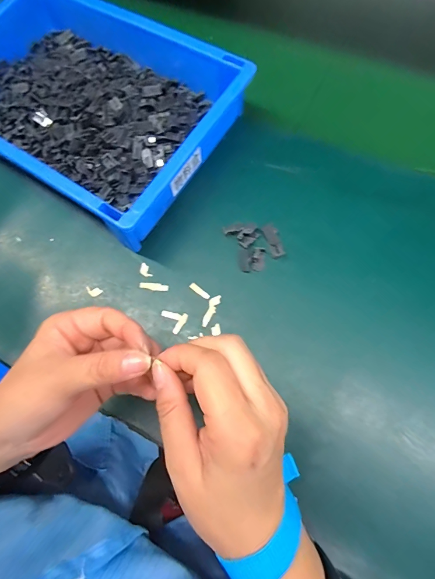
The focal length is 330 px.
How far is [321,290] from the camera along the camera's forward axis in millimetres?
333

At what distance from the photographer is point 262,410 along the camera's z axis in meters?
0.164

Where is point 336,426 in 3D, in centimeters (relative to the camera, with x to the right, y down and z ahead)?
(10.3, 11.9, 29.4)

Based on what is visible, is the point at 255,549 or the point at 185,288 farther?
the point at 185,288

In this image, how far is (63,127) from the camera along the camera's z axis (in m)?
0.353

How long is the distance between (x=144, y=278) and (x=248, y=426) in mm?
216

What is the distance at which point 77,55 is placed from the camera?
394 mm

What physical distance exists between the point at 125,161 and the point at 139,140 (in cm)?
2.7

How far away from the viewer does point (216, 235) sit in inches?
13.34

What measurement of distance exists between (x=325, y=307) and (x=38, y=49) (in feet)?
1.560

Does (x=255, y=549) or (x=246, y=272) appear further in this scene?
(x=246, y=272)

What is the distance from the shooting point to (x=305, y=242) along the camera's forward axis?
1.122 feet

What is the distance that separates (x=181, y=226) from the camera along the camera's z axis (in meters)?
0.347

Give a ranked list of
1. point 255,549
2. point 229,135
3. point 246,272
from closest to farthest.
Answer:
1. point 255,549
2. point 246,272
3. point 229,135

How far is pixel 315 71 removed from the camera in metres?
0.452

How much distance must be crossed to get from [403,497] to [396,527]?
0.075 feet

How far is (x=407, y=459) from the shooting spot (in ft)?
0.942

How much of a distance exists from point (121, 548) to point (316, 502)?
0.518 ft

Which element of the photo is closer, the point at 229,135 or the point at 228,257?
the point at 228,257

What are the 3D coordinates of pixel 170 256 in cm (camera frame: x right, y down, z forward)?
(-4.9, -3.4, 34.3)

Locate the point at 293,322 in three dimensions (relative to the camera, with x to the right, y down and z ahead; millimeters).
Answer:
(71, 31, 319)

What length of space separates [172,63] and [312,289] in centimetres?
39.9

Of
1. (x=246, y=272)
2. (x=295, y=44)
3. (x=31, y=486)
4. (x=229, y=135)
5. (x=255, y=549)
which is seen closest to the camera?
(x=255, y=549)
